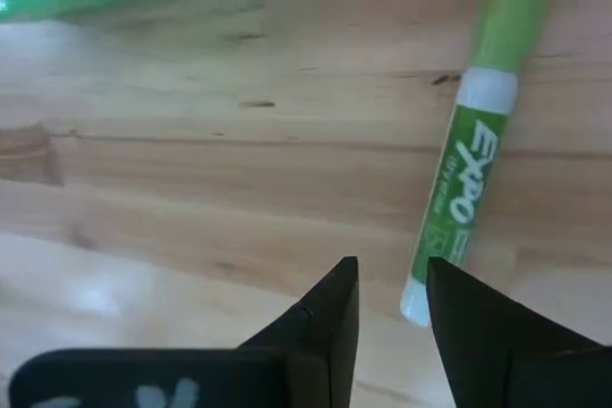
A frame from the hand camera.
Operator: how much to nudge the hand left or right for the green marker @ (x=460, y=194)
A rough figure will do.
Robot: 0.02m to the right, approximately.
